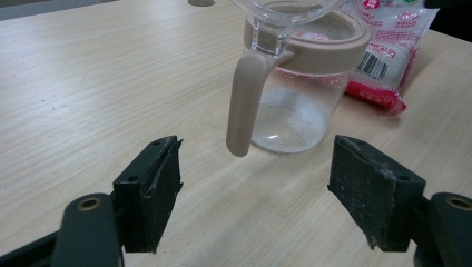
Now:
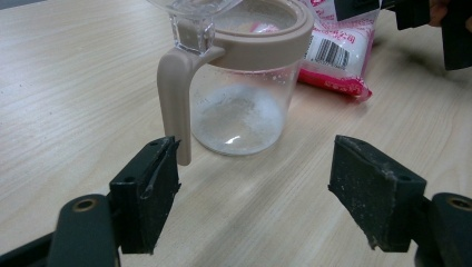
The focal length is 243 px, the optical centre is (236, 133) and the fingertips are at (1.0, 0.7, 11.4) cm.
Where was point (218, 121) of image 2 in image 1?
[264, 120]
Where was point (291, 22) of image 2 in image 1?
[344, 33]
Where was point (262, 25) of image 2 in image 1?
[310, 33]
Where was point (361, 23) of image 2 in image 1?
[405, 39]
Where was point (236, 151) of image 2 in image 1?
[282, 149]
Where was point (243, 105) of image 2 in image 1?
[287, 107]
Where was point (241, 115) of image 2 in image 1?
[285, 116]
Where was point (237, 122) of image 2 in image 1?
[282, 123]
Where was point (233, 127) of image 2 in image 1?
[278, 126]
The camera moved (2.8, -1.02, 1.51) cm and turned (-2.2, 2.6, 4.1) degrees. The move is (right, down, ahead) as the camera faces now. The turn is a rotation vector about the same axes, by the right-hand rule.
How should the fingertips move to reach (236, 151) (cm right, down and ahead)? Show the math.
Match in image 1: (282, 149)
Lens distortion: small
Corrected for the turn = (282, 149) rotated by (2.2, -2.6, -4.1) degrees = (271, 137)
Parallax in x = 271 − 236 = 35 px
Pixels from centre = 271 − 236 = 35 px
Depth = (focal length × move right − pixels from centre × move ahead) / parallax = (243 × 2.8 − 35 × 1.51) / 35 = (680.4 − 52.85) / 35 = 627.55 / 35 = 17.9 cm
Right of the camera = (x − centre x) × depth / focal length = (236 − 236) × 17.9 / 243 = 0.0 cm
Down from the camera = (y − centre y) × depth / focal length = (151 − 133) × 17.9 / 243 = 1.3 cm
Offset = (right, down, depth) − fingertips = (0.0, 1.3, 17.9) − (1.0, 0.7, 11.4) = (-1.0, 0.6, 6.5) cm
Is that point where the fingertips would close? no
